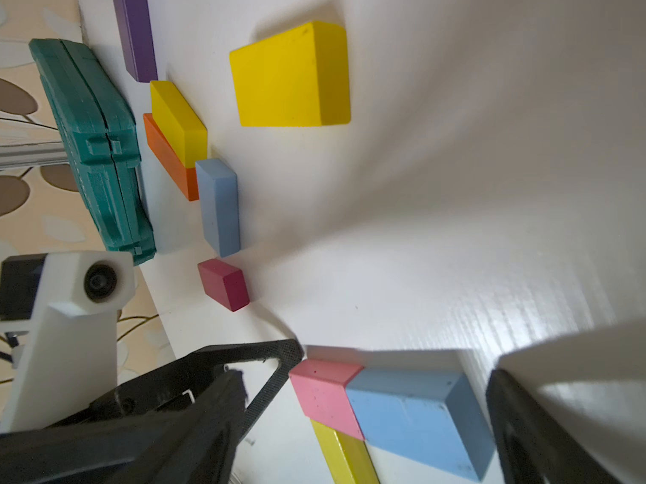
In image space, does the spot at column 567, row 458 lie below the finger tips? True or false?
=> True.
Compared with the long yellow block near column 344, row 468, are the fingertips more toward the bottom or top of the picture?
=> The fingertips are nearer the top of the picture than the long yellow block near column 344, row 468.
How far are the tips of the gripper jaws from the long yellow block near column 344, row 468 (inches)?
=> Roughly 4.0 in.
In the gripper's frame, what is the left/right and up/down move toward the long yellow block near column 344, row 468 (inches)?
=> To center the long yellow block near column 344, row 468 on the tool axis, the gripper moves 0.4 in to the left and 3.8 in down.
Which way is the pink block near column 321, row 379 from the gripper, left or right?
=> My answer: left.
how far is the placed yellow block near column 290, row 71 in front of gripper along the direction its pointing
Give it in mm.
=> Around 47 mm to go.
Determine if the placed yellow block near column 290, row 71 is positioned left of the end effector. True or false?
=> true
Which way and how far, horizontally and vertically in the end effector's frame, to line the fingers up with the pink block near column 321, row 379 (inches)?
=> The in-plane displacement from the gripper axis to the pink block near column 321, row 379 amounts to 0.8 in to the left and 1.6 in down.
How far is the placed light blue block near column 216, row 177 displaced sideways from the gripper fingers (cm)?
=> For the placed light blue block near column 216, row 177: 8.8 cm to the left.
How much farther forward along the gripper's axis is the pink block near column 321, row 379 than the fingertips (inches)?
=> I'd say 1.4 in.
